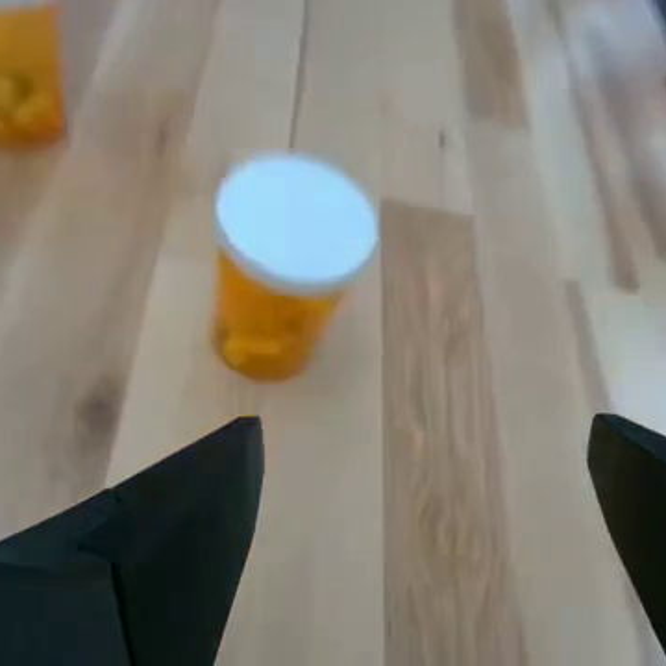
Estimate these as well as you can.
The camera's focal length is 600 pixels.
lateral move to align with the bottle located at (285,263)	Left: 3.4 cm
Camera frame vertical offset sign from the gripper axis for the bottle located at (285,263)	Up
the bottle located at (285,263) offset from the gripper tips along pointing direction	5.7 cm
